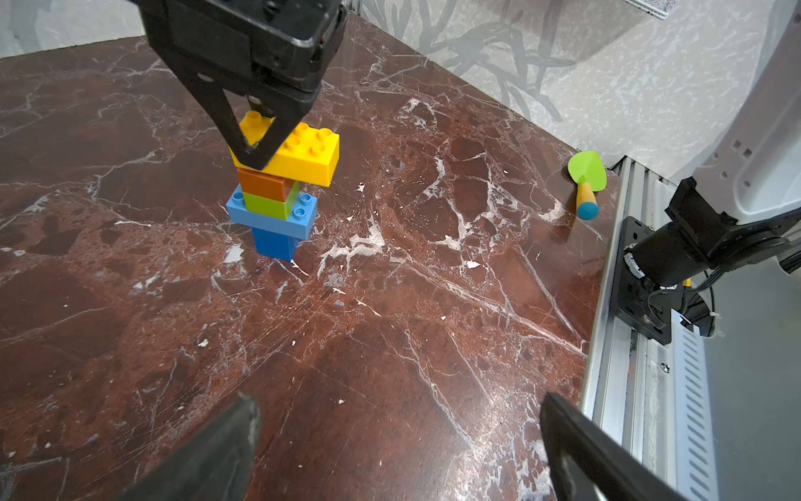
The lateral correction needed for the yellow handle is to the right.
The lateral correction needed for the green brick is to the left.
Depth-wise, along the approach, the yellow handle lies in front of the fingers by 33 cm.
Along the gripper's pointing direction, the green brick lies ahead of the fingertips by 15 cm.
